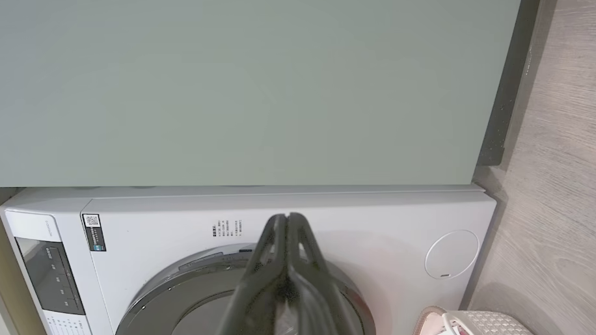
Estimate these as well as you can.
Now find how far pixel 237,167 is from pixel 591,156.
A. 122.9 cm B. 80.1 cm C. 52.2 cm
C. 52.2 cm
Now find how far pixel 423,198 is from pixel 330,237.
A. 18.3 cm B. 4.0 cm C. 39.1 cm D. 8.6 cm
A. 18.3 cm
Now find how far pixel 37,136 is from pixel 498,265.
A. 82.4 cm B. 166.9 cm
A. 82.4 cm
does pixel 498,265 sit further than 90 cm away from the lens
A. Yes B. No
B. No
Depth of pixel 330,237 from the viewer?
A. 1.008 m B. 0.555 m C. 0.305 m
B. 0.555 m
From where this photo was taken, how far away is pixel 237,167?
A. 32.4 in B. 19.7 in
B. 19.7 in
